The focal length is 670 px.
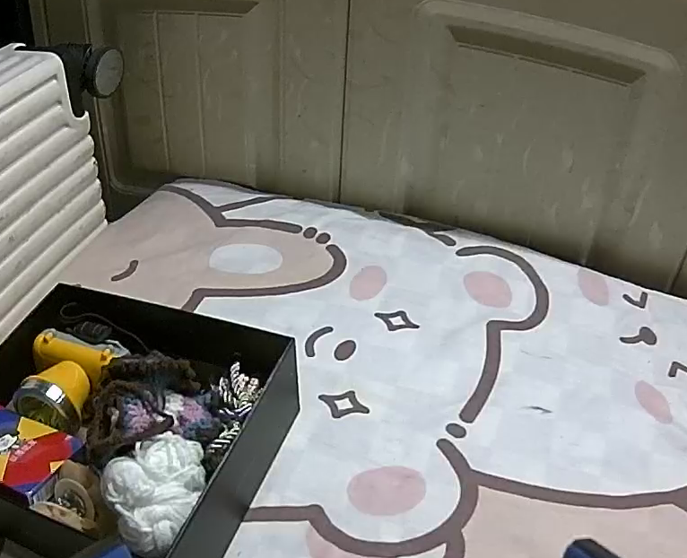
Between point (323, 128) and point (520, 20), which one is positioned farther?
point (323, 128)

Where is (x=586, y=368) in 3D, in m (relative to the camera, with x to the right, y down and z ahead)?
(0.197, 0.068, 0.513)

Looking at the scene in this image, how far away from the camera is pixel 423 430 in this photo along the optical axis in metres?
0.46

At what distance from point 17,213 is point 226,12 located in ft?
0.88

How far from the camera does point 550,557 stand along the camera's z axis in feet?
1.24

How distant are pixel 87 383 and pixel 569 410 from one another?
351 mm

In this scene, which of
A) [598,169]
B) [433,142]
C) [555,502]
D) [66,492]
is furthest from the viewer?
[433,142]

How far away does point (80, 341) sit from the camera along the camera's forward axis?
0.45 metres

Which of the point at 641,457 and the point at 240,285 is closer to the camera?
the point at 641,457

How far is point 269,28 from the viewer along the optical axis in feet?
1.99

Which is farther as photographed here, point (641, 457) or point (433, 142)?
point (433, 142)

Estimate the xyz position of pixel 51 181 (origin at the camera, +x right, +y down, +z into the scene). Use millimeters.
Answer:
(-266, -96, 572)

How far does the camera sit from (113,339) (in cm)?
45.9

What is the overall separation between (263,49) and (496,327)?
0.34 meters

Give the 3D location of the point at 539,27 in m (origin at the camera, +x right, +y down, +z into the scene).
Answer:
(0.161, -0.216, 0.520)

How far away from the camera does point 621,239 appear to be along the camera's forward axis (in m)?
0.60

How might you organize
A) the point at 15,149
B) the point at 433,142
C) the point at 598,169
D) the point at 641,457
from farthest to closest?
the point at 433,142 → the point at 598,169 → the point at 15,149 → the point at 641,457

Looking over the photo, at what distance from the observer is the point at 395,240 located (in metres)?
0.63

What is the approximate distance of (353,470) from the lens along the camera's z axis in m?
0.43

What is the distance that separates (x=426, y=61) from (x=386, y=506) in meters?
0.38

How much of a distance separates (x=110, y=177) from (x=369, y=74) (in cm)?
35.0

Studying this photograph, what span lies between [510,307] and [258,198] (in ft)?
0.90

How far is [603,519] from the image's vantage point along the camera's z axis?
1.310 feet
